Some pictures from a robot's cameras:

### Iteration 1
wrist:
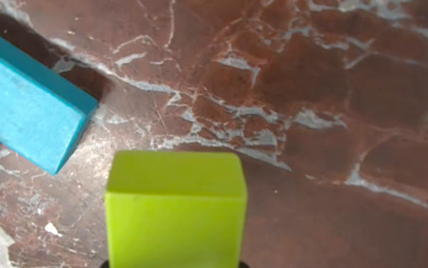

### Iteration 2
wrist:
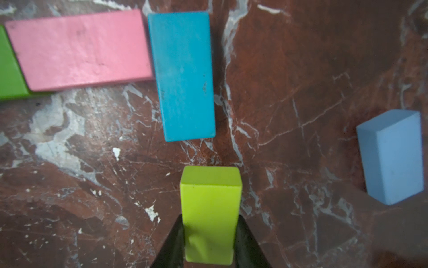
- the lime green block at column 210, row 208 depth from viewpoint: 7.7 centimetres.
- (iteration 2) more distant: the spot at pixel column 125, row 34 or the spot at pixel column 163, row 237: The spot at pixel column 163, row 237.

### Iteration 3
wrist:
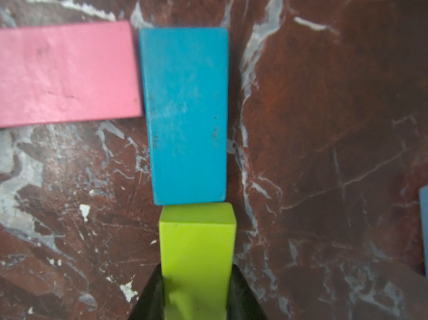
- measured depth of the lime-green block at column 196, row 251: 7.5 centimetres.

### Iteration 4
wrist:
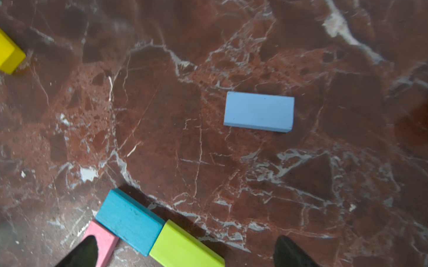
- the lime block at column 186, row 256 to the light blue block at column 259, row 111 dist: 13.7 centimetres.
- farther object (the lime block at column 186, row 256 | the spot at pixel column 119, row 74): The spot at pixel column 119, row 74.
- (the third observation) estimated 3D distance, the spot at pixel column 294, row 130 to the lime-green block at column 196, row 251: 6.7 centimetres.
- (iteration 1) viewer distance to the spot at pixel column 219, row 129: 13.9 centimetres.
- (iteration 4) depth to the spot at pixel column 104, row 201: 19.0 centimetres.
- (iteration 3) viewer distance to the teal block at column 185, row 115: 6.9 centimetres.
